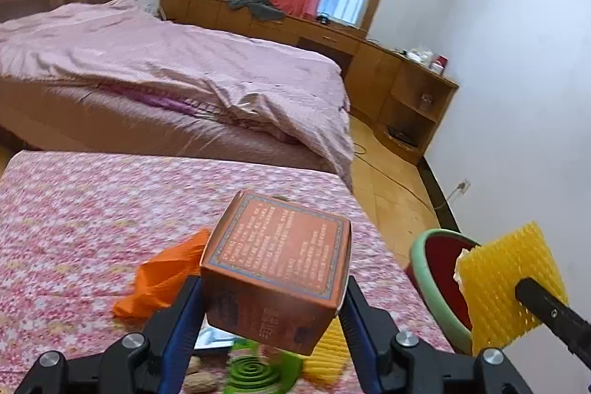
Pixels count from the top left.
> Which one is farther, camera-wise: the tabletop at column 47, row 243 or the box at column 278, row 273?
Comparing the box at column 278, row 273 and the tabletop at column 47, row 243, the more distant object is the tabletop.
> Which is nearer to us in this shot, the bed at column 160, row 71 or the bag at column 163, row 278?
From the camera's viewpoint, the closer of the bed at column 160, row 71 and the bag at column 163, row 278 is the bag.
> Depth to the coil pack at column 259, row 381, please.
Looking through the camera, the coil pack at column 259, row 381 is about 20.7 centimeters away.
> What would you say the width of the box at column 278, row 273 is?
The breadth of the box at column 278, row 273 is about 4.8 centimeters.
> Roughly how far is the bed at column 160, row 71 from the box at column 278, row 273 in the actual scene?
A straight line from the bed at column 160, row 71 to the box at column 278, row 273 would be 99.7 centimeters long.
